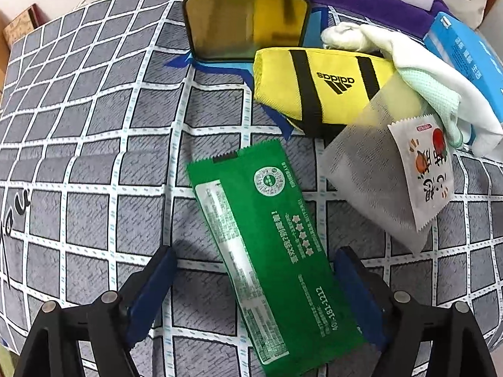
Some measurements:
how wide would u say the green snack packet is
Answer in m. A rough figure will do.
~0.05 m

